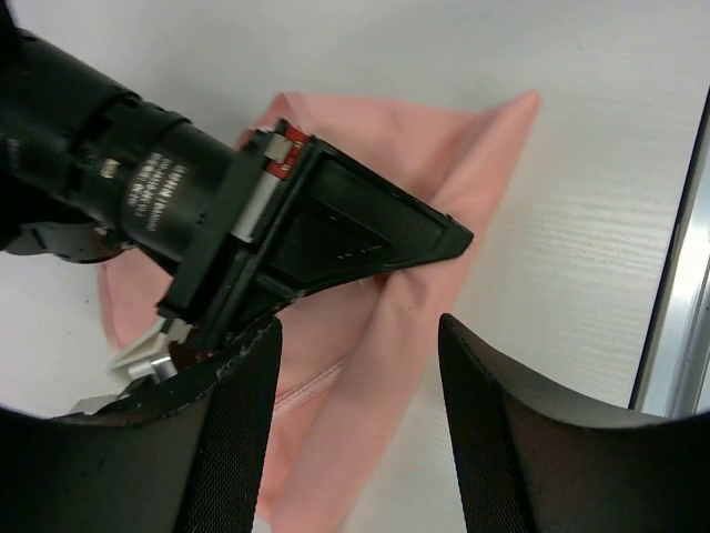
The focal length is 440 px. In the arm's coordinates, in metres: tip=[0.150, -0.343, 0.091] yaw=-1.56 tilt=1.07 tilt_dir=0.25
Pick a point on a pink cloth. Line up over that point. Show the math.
Pink cloth: at (361, 338)
Where the gripper would land: (417, 325)
Gap right in the picture ≈ -0.032 m
Gap up in the picture ≈ -0.007 m
Picture right, in the arm's axes = (cos(yaw), sin(yaw)) = (cos(-1.56), sin(-1.56)) = (0.011, -1.000)
Picture up, in the arm's axes = (-sin(yaw), cos(yaw)) = (1.000, 0.011)
Move = gap right × picture right + gap up × picture up = -0.032 × (0.011, -1.000) + (-0.007) × (1.000, 0.011) = (-0.007, 0.032) m
Goal = tip + move = (0.150, -0.343) + (-0.007, 0.032) = (0.143, -0.311) m
Distance to move = √((-0.007)² + 0.032²) = 0.033 m
Lined up before the move (within 0.02 m)? 0.033 ≥ 0.02, so no
